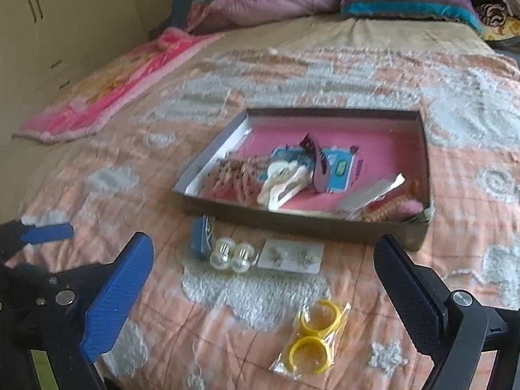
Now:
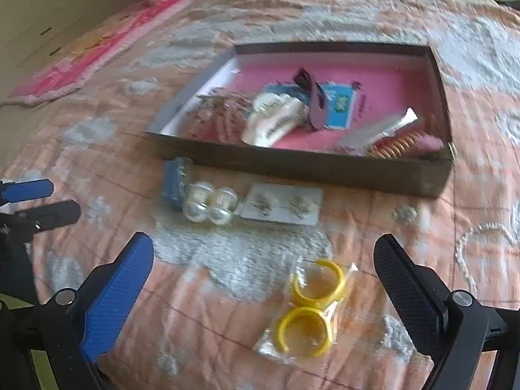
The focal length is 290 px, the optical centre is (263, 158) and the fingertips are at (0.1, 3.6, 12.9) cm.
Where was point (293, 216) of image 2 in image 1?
[299, 266]
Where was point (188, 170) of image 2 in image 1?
[212, 227]
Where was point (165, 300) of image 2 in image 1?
[194, 332]
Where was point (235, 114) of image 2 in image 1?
[251, 177]
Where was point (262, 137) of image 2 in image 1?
[274, 200]
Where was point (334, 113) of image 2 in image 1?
[334, 177]
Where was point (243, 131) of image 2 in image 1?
[258, 194]
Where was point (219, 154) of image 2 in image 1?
[238, 214]
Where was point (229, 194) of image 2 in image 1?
[248, 248]
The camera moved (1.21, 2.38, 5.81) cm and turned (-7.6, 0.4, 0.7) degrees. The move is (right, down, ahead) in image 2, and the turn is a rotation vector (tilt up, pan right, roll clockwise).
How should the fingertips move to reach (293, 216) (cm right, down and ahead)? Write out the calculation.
Match in image 1: (299, 266)
Lens distortion: small
With the camera's turn undone = (299, 266) rotated by (7.6, -0.4, -0.7) degrees = (297, 224)
Disparity in y = 224 - 216 = 8 px, too small to triangulate
Depth ~ 22.7 cm
Right of the camera ~ 2.4 cm
Down from the camera ~ 4.7 cm
Offset = (right, down, depth) - fingertips = (2.4, 4.7, 22.7) - (0.1, 3.6, 12.9) = (2.3, 1.1, 9.8) cm
If I closed now, would that point be between the fingertips? no
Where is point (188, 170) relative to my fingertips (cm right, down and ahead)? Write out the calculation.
Match in image 1: (212, 227)
Lens distortion: small
With the camera's turn undone = (212, 227) rotated by (7.6, -0.4, -0.7) degrees = (212, 188)
Disparity in x = 212 - 188 = 24 px
Pixels from centre = 212 - 263 = -51 px
Depth = (focal length * move right - pixels from centre * move ahead) / disparity = (290 * 1.21 - (-51) * 5.81) / 24 = (350.9 - (-296.31)) / 24 = 647.21 / 24 = 27.0 cm
Right of the camera ~ -7.2 cm
Down from the camera ~ 1.2 cm
Offset = (right, down, depth) - fingertips = (-7.2, 1.2, 27.0) - (0.1, 3.6, 12.9) = (-7.3, -2.4, 14.1) cm
If I closed now, would that point be between the fingertips? no
